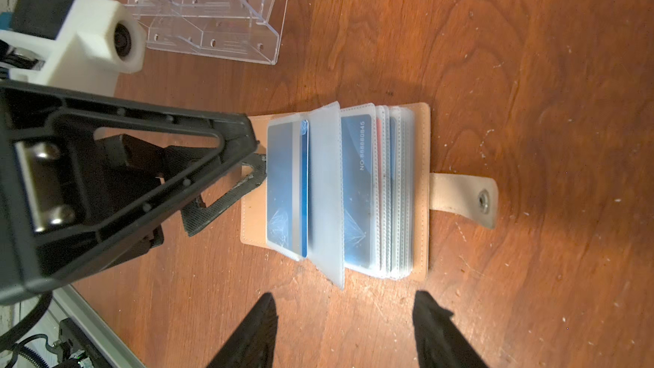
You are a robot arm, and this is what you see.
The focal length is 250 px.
Q: How far are the tips of the gripper jaws from the blue VIP credit card at (357, 137)?
A: 8.4 cm.
